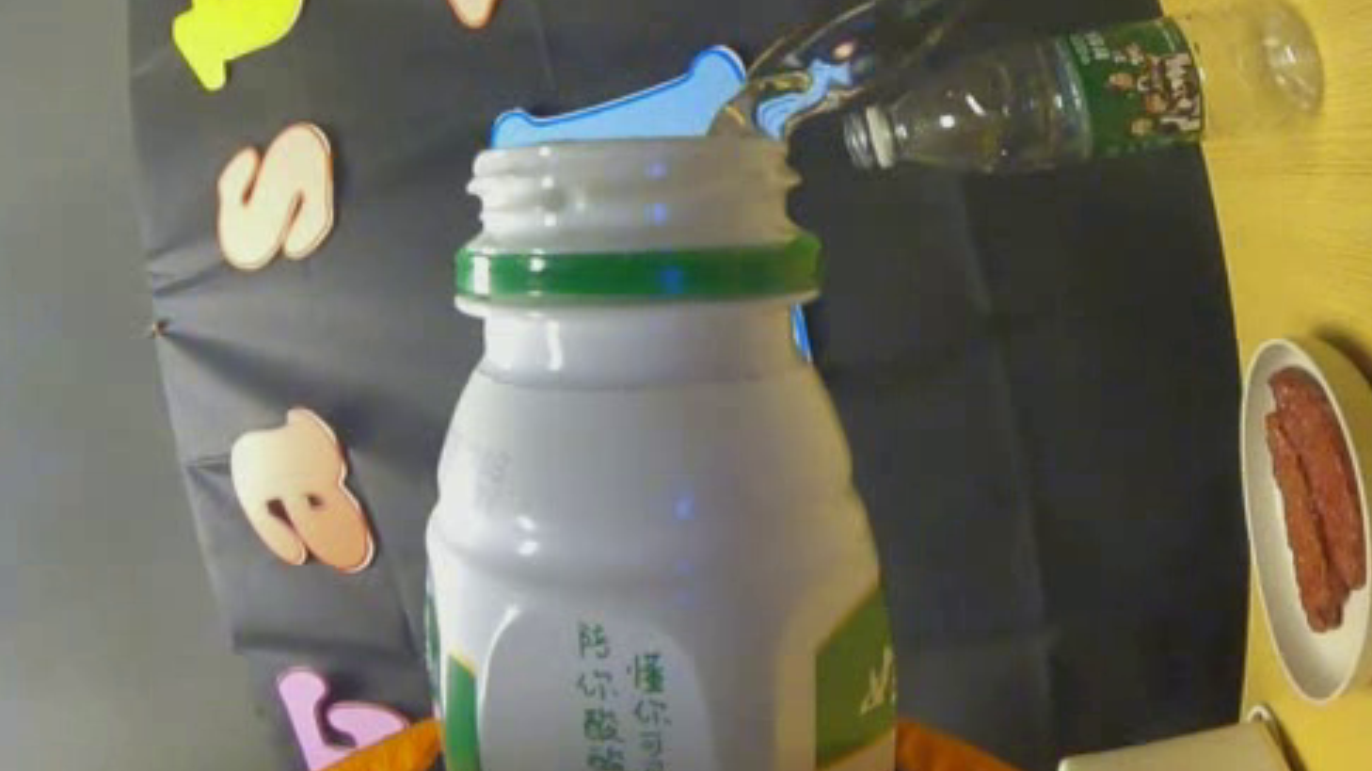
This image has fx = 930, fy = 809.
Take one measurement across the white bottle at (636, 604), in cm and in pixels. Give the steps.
Physical span ≈ 4.6 cm
Opposite edges: (437, 629), (882, 574)
Apparent span = sqrt((882 - 437)^2 + (629 - 574)^2) = 448 px
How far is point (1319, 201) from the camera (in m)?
0.33
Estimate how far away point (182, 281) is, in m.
1.15
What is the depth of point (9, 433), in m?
1.17
